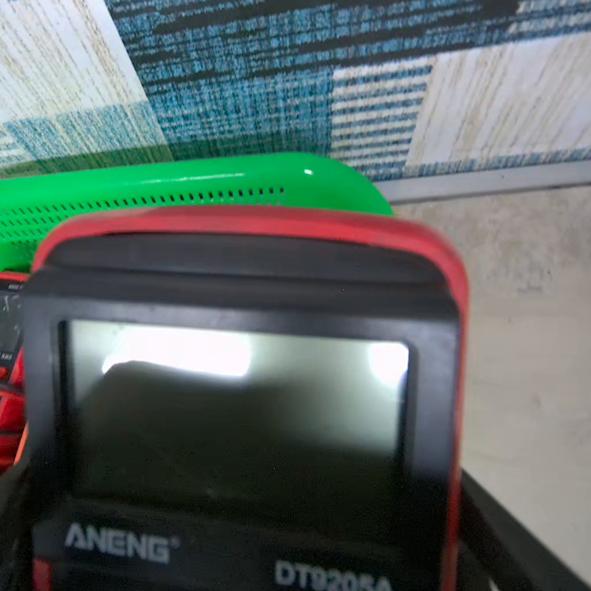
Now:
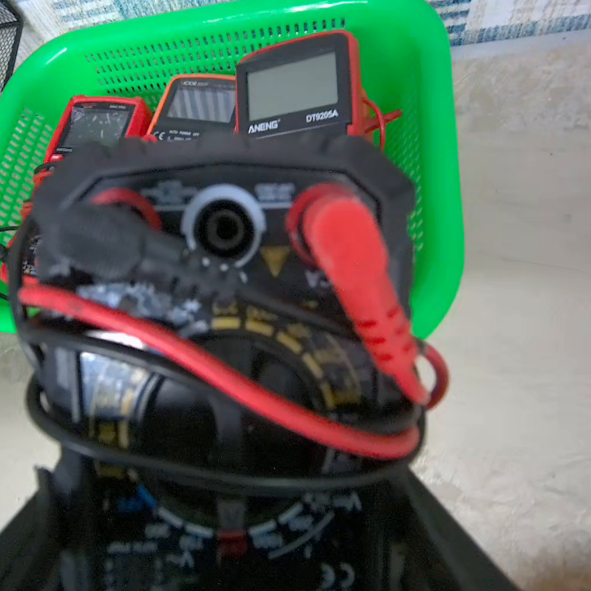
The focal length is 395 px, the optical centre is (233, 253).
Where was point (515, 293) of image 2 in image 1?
hidden
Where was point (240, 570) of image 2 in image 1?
moved
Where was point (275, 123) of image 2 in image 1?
hidden
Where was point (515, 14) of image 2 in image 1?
[454, 153]
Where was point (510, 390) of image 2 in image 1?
out of view
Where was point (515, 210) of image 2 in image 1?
[481, 391]
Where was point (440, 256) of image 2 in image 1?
hidden
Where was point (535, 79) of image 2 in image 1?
[482, 229]
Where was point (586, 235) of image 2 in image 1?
[558, 424]
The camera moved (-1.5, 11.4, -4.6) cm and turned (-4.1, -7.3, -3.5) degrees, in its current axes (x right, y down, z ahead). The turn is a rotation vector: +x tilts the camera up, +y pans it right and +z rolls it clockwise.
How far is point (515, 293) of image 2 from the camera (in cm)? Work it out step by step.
Match in image 1: hidden, so can't triangulate
Depth ≈ 28.4 cm
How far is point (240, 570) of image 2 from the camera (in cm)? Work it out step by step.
Match in image 1: it moved, so can't triangulate
Depth ≈ 7.4 cm
